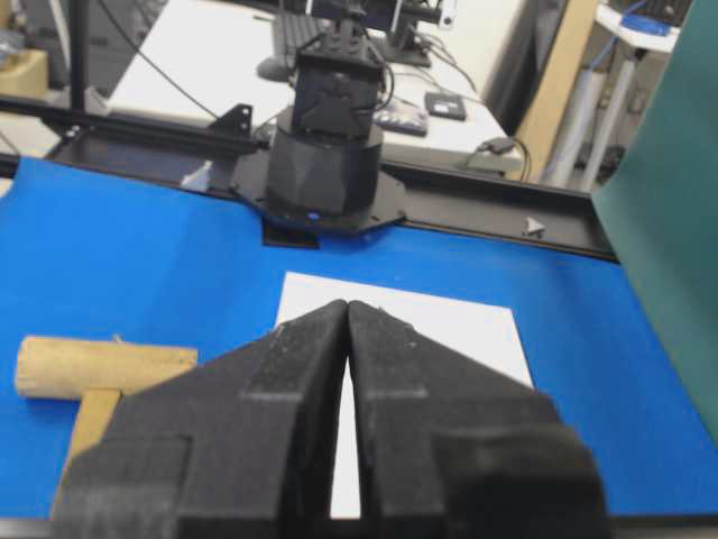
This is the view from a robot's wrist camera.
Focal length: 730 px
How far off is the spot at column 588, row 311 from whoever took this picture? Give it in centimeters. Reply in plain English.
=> Measured from the camera, the spot at column 588, row 311 is 68.6 centimeters away.
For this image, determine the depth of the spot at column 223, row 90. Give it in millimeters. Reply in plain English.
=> The spot at column 223, row 90 is at a depth of 1075 millimeters.
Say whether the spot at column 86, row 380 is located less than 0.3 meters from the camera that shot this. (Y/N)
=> N
